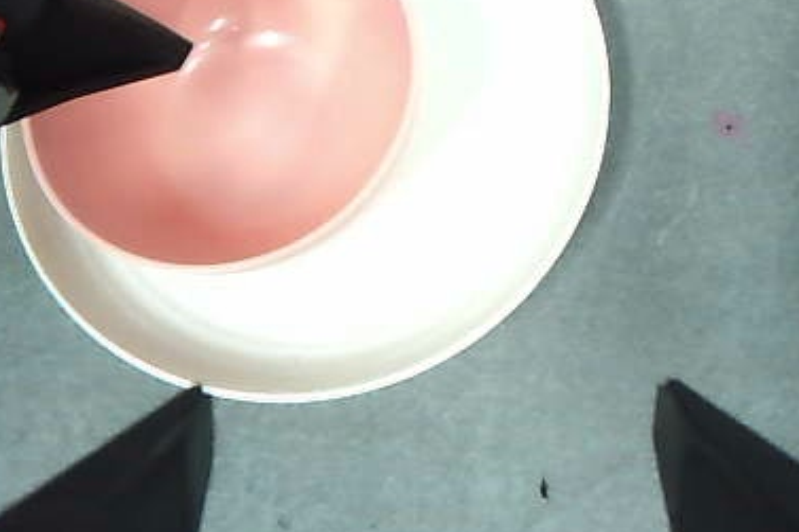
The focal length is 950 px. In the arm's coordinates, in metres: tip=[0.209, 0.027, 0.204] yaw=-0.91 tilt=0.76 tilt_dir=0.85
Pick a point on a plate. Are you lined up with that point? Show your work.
Plate: at (499, 85)
Spot straight below the gripper: (528, 498)
Error right in the image ~ -0.006 m
Error up in the image ~ 0.134 m
Image right, in the arm's axes = (cos(yaw), sin(yaw)) = (cos(-0.91), sin(-0.91)) = (0.614, -0.790)
Image up, in the arm's axes = (-sin(yaw), cos(yaw)) = (0.790, 0.614)
Move = error right * image right + error up * image up = -0.006 * (0.614, -0.790) + 0.134 * (0.790, 0.614) = (0.102, 0.087) m
New position = tip + move = (0.209, 0.027) + (0.102, 0.087) = (0.311, 0.114) m
Distance to move = sqrt(0.102**2 + 0.087**2) = 0.134 m
Lined up (within 0.02 m)? 0.134 >= 0.02, so no
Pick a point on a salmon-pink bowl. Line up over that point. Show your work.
Salmon-pink bowl: at (234, 85)
Spot straight below the gripper: (528, 498)
Error right in the image ~ -0.102 m
Error up in the image ~ 0.140 m
Image right, in the arm's axes = (cos(yaw), sin(yaw)) = (cos(-0.91), sin(-0.91)) = (0.614, -0.790)
Image up, in the arm's axes = (-sin(yaw), cos(yaw)) = (0.790, 0.614)
Move = error right * image right + error up * image up = -0.102 * (0.614, -0.790) + 0.140 * (0.790, 0.614) = (0.048, 0.167) m
New position = tip + move = (0.209, 0.027) + (0.048, 0.167) = (0.257, 0.194) m
Distance to move = sqrt(0.048**2 + 0.167**2) = 0.174 m
Lined up before moving (within 0.02 m)? 0.174 >= 0.02, so no
